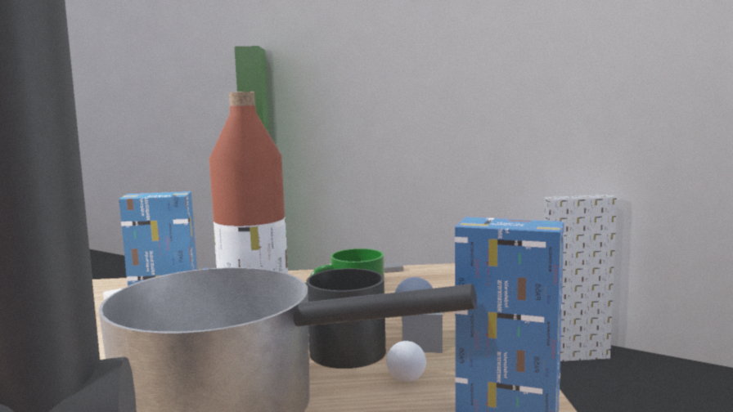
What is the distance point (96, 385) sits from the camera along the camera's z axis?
0.398 meters

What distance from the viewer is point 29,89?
36.4 centimetres

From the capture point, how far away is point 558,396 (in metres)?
0.601

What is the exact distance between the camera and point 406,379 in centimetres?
69.2

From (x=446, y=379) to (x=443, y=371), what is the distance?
2.0 cm

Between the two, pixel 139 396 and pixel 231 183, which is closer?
pixel 139 396

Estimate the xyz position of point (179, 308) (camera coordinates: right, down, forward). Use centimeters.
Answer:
(-21.0, 11.5, 73.6)

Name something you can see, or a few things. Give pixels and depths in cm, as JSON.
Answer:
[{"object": "block", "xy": [424, 331], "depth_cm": 77.5}, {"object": "ball", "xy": [406, 361], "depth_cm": 68.5}, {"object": "mug", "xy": [350, 336], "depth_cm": 73.5}, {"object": "box", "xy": [157, 235], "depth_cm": 92.9}]

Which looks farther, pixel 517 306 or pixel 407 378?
pixel 407 378

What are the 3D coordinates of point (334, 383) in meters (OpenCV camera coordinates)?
(-0.035, 0.192, 0.706)

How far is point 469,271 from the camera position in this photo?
1.900 feet

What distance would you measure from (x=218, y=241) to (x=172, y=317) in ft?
0.362

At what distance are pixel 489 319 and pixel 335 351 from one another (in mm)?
225

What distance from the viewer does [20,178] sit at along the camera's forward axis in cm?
36.5

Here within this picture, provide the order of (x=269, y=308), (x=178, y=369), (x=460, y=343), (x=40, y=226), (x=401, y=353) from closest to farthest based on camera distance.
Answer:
(x=40, y=226) < (x=178, y=369) < (x=460, y=343) < (x=401, y=353) < (x=269, y=308)

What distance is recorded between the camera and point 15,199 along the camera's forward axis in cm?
36.5

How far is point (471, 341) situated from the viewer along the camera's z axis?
1.938 ft

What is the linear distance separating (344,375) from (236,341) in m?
0.196
